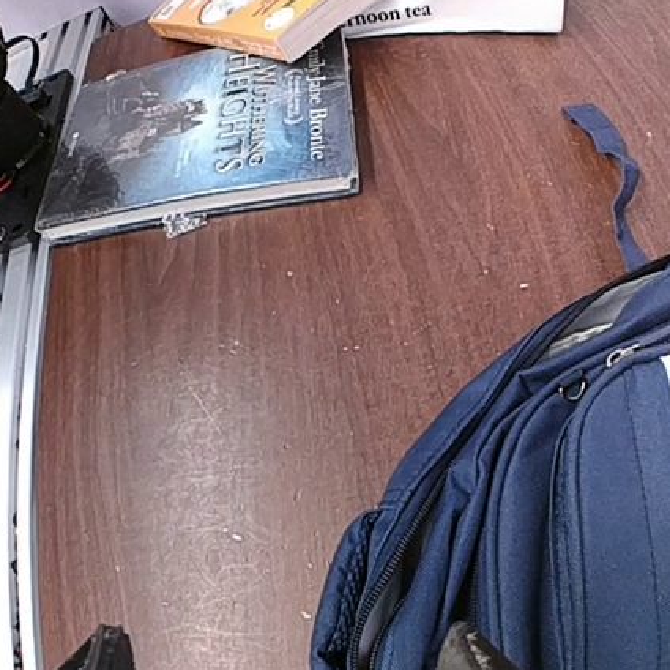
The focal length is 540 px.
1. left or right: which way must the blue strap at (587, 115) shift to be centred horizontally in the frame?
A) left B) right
A)
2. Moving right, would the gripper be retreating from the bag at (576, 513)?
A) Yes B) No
B)
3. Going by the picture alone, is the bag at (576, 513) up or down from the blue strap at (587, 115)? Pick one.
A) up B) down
B)
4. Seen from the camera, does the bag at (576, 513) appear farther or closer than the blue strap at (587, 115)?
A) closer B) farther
A)
